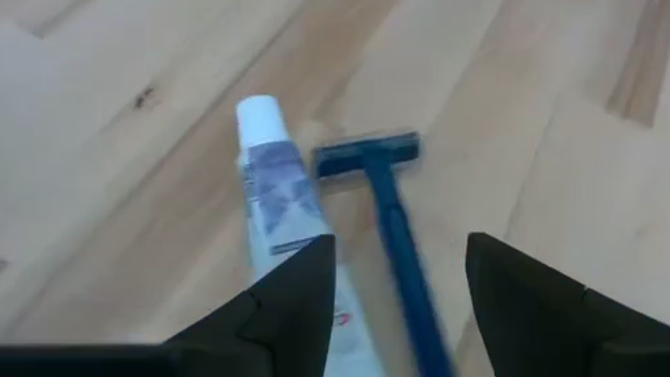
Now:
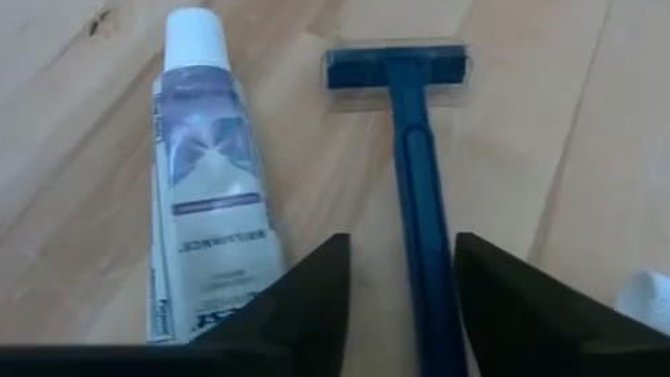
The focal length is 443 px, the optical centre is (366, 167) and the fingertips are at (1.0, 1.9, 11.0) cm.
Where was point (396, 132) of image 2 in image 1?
[378, 207]
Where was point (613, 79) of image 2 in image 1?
[549, 177]
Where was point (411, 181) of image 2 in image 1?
[395, 247]
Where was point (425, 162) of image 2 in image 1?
[404, 234]
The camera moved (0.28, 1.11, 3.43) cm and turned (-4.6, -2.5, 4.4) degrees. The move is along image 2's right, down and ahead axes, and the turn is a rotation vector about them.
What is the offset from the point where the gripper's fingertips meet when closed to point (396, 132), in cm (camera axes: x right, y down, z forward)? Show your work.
In image 1: (378, 207)
Lens distortion: small
Without the rotation = (378, 207) rotated by (4.6, 2.5, -4.4) degrees = (399, 170)
Parallax in y = 170 − 132 = 38 px
Pixels from centre = 170 − 167 = 3 px
Depth = (focal length × move down − pixels from centre × move ahead) ÷ parallax = (443 × 1.11 − 3 × 3.43) ÷ 38 = (491.73 − 10.29) ÷ 38 = 481.44 ÷ 38 = 12.7 cm
Right of the camera = (x − centre x) × depth ÷ focal length = (396 − 366) × 12.7 ÷ 443 = 0.9 cm
Down from the camera = (y − centre y) × depth ÷ focal length = (132 − 167) × 12.7 ÷ 443 = -1.0 cm
Offset = (right, down, depth) − fingertips = (0.9, -1.0, 12.7) − (1.0, 1.9, 11.0) = (-0.1, -2.9, 1.7) cm
Is that point where the fingertips would close? no
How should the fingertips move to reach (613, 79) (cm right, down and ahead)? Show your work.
In image 1: (549, 177)
Lens distortion: small
Without the rotation = (549, 177) rotated by (4.6, 2.5, -4.4) degrees = (571, 126)
Parallax in y = 126 − 79 = 47 px
Pixels from centre = 126 − 167 = -41 px
Depth = (focal length × move down − pixels from centre × move ahead) ÷ parallax = (443 × 1.11 − (-41) × 3.43) ÷ 47 = (491.73 − (-140.63)) ÷ 47 = 632.36 ÷ 47 = 13.5 cm
Right of the camera = (x − centre x) × depth ÷ focal length = (613 − 366) × 13.5 ÷ 443 = 7.5 cm
Down from the camera = (y − centre y) × depth ÷ focal length = (79 − 167) × 13.5 ÷ 443 = -2.7 cm
Offset = (right, down, depth) − fingertips = (7.5, -2.7, 13.5) − (1.0, 1.9, 11.0) = (6.5, -4.6, 2.5) cm
Is that point where the fingertips would close? no
